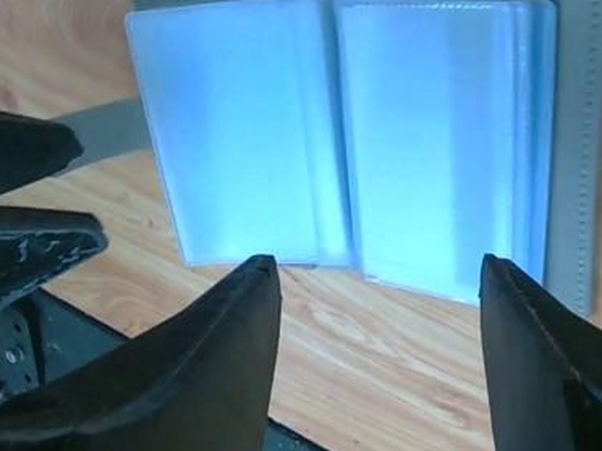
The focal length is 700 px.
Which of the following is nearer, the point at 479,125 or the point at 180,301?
the point at 479,125

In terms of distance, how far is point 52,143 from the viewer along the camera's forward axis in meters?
0.200

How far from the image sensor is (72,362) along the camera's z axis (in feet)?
1.394

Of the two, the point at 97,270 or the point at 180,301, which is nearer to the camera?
the point at 180,301

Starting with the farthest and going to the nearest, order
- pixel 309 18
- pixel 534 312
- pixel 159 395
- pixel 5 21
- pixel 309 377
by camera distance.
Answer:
pixel 5 21 > pixel 309 377 > pixel 309 18 > pixel 534 312 > pixel 159 395

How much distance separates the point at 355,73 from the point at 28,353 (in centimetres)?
31.4

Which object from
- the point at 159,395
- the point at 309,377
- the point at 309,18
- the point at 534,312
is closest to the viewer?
the point at 159,395

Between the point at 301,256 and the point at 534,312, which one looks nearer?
the point at 534,312

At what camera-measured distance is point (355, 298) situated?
0.269 metres

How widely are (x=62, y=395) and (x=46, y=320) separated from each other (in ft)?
1.196

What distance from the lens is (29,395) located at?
8.4 centimetres

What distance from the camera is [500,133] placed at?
0.188 m

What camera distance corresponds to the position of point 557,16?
0.572ft

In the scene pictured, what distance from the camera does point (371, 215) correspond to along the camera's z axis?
22.7 cm

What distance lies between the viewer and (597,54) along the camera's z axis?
0.173m

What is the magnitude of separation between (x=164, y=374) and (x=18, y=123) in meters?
0.128

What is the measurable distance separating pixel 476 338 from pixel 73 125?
0.160 m

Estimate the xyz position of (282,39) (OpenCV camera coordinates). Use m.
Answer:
(-0.005, -0.058, 0.217)

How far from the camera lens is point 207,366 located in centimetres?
9.4

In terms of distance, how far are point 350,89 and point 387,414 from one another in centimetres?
14.3

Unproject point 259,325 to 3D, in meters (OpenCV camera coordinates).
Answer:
(-0.007, 0.018, 0.129)

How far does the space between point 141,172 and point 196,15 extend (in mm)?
112

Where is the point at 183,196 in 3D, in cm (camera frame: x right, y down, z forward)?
(-4.0, -1.0, 24.6)
